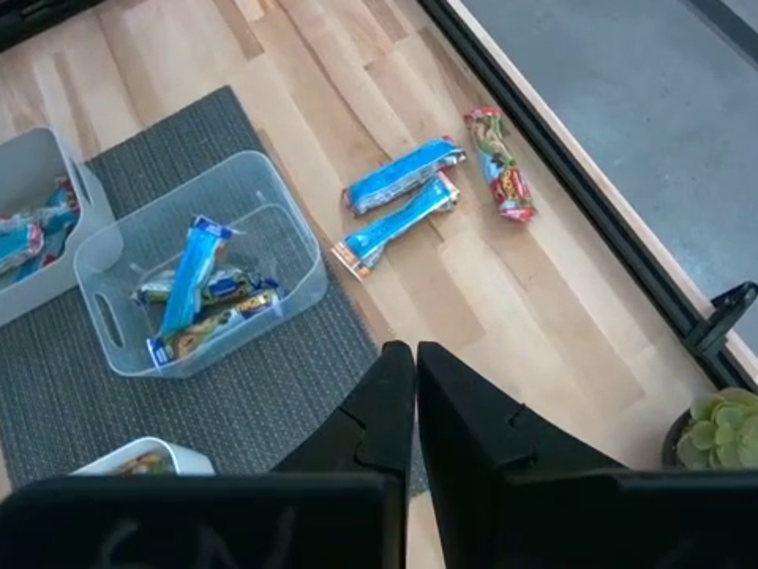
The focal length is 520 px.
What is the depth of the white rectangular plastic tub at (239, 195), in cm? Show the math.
Physical span ≈ 15.1 cm
Opposite edges: (156, 201), (237, 345)
Apparent span = √((237 - 156)² + (345 - 201)²) = 165 px
Depth = focal length · physical span / apparent span = 520 · 15.1 / 165 = 47.6 cm
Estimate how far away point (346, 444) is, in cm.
6.4
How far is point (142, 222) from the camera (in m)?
0.471
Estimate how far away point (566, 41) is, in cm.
157.9
